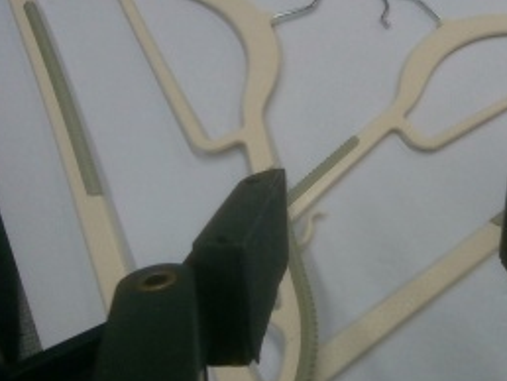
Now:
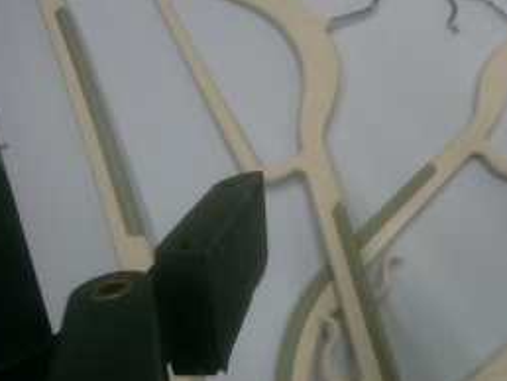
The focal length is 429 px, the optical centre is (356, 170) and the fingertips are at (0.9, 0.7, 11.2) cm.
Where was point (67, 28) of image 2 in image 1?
[35, 19]
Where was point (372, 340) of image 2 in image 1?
[293, 277]
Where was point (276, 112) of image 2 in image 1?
[222, 94]
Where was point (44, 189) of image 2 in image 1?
[12, 158]
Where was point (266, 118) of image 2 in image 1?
[213, 98]
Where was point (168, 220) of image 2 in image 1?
[123, 182]
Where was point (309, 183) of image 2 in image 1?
[247, 151]
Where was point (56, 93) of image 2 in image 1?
[24, 76]
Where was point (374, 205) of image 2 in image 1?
[302, 168]
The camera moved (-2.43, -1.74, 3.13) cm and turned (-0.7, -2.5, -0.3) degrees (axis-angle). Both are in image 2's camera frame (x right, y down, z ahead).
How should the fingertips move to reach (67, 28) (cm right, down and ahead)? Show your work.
In image 1: (35, 19)
Lens distortion: small, but the parallax is too slight for a reliable depth
Depth by eye ≈ 22.4 cm
Right of the camera ≈ -15.3 cm
Down from the camera ≈ -7.5 cm
From the fingertips = (right, down, depth) - fingertips = (-15.3, -7.5, 22.4) - (0.9, 0.7, 11.2) = (-16.2, -8.2, 11.2) cm
Between the fingers? no
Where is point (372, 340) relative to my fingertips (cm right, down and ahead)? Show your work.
In image 1: (293, 277)
Lens distortion: small
Without the rotation = (293, 277) rotated by (0.7, 2.5, 0.3) degrees = (312, 271)
Shift in y = 271 - 340 = -69 px
Pixels from centre = 271 - 170 = 101 px
Depth = (focal length * move down - pixels from centre * move ahead) / shift = (429 * (-1.74) - 101 * 3.13) / (-69) = (-746.46 - 316.13) / (-69) = -1062.59 / (-69) = 15.4 cm
Right of the camera = (x - centre x) * depth / focal length = (372 - 356) * 15.4 / 429 = 0.6 cm
Down from the camera = (y - centre y) * depth / focal length = (340 - 170) * 15.4 / 429 = 6.1 cm
From the fingertips = (right, down, depth) - fingertips = (0.6, 6.1, 15.4) - (0.9, 0.7, 11.2) = (-0.3, 5.4, 4.2) cm
Between the fingers? no
